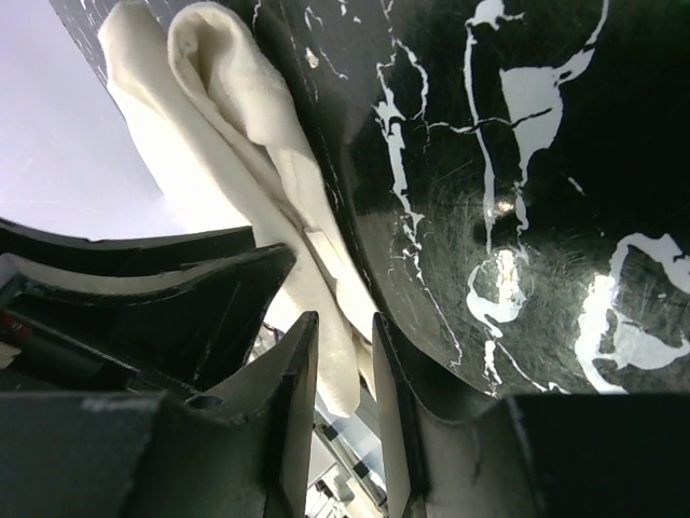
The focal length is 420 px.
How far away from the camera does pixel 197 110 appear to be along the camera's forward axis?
177 mm

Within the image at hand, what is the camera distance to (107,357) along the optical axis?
0.461 ft

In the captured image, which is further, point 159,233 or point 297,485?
point 159,233

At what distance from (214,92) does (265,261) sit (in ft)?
0.25

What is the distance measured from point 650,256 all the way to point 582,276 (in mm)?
18

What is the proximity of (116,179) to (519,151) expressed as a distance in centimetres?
74.9

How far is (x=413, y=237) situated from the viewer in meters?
0.15

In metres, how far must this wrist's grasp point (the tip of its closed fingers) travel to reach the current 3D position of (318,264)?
0.09

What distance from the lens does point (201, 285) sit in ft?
0.56

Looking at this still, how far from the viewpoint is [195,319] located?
0.17m

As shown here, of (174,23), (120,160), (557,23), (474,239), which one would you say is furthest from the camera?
(120,160)

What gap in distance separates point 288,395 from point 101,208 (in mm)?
759

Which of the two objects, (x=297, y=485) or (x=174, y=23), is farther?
(x=174, y=23)

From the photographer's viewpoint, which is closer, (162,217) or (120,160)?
(120,160)

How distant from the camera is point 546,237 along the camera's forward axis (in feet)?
0.34

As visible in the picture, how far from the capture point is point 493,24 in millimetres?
80

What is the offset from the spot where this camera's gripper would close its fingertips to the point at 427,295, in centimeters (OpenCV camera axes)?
(3.4, -0.7, 2.3)

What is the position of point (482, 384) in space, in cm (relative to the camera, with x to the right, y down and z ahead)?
(5.8, 5.2, 18.2)

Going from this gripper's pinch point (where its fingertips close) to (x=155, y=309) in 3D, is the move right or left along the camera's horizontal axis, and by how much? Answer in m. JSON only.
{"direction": "left", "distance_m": 0.071}

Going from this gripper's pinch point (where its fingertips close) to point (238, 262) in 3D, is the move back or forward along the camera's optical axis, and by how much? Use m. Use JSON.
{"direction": "forward", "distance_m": 0.036}

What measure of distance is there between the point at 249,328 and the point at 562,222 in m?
0.14

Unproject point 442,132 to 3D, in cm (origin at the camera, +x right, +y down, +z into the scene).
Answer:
(2.4, -3.4, 10.9)

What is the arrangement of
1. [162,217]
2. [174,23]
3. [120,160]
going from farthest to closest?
[162,217] > [120,160] > [174,23]

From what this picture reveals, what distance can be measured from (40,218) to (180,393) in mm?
667

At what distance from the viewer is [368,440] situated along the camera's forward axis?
0.58 meters

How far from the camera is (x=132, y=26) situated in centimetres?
16.1

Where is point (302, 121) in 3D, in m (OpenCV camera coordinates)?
(-0.019, -0.057, 0.169)
